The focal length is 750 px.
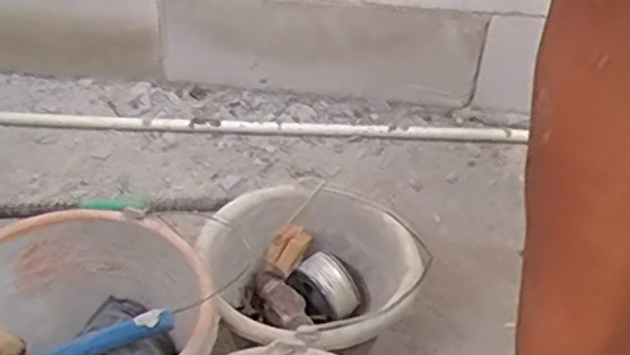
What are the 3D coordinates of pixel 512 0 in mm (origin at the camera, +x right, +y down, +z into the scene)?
(344, -310, 1335)

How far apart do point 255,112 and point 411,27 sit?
33.1 centimetres

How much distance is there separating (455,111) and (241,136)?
1.361 feet

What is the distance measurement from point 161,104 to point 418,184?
519mm

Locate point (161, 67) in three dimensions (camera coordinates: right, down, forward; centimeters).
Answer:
(-30.4, -21.7, 146.4)

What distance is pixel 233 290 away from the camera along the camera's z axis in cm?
93.8

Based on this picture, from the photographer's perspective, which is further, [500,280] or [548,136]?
[500,280]

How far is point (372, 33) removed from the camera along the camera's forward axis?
139.6 centimetres

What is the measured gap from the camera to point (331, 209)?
3.216ft

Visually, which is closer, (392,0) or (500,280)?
(500,280)

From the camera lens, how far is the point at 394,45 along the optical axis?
1405 mm

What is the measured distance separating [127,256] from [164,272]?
0.045m

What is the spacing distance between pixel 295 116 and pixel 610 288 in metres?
1.115

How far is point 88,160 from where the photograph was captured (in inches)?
50.04

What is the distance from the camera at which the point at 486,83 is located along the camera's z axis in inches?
55.62

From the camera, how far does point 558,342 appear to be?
337 millimetres

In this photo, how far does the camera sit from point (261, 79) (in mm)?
1470

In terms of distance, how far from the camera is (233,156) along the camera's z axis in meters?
1.311

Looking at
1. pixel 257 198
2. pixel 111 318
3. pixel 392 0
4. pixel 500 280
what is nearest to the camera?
pixel 111 318

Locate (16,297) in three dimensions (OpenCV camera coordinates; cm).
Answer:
(-33.5, 13.5, 82.9)

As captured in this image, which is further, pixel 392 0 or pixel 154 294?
pixel 392 0

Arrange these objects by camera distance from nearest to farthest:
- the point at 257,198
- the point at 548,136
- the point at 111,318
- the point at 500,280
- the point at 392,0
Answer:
the point at 548,136
the point at 111,318
the point at 257,198
the point at 500,280
the point at 392,0

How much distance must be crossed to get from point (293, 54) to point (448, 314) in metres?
0.616
